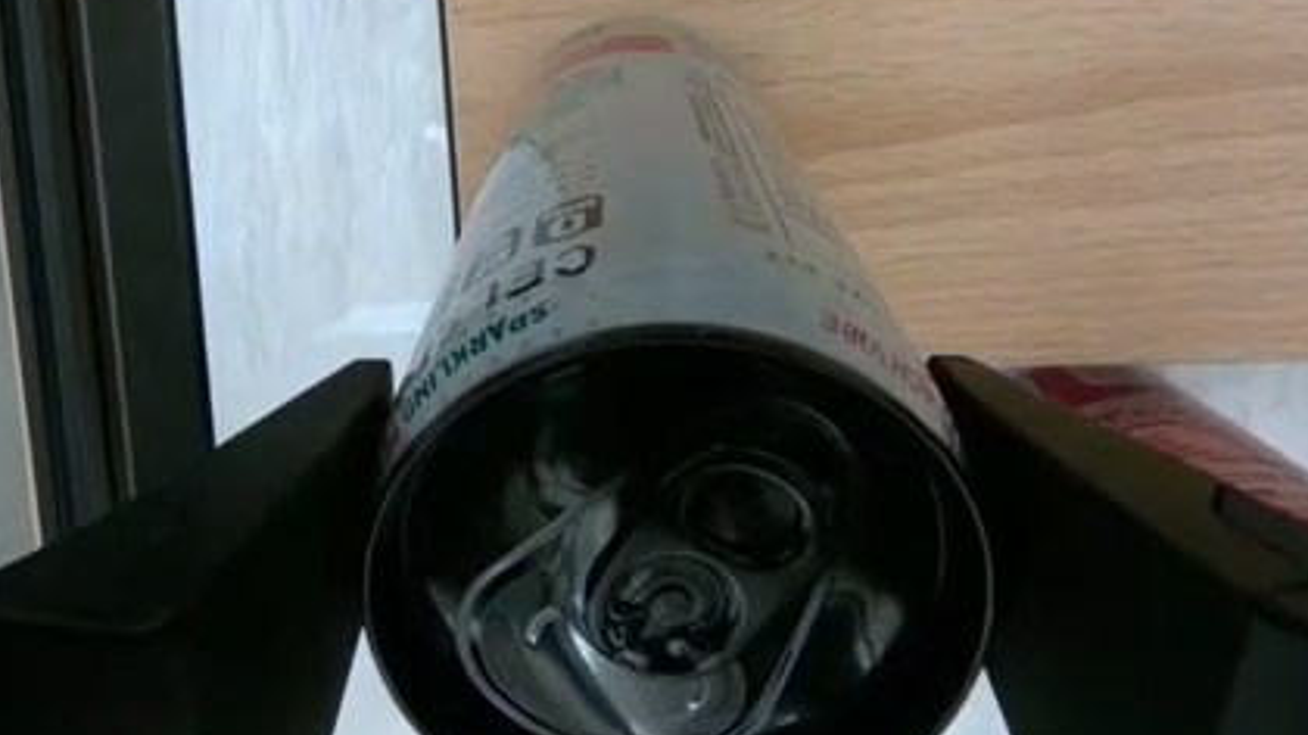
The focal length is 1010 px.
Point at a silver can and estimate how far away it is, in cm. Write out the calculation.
Position in the image: (683, 571)
Opposite edges: (400, 395), (938, 395)
Apparent size = 938 − 400 = 538 px
Real size ≈ 4.6 cm
Distance = focal length × real size ÷ apparent size = 1010 × 4.6 ÷ 538 = 8.6 cm
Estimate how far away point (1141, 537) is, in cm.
6.8
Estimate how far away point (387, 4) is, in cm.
28.4
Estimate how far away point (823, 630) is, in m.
0.084
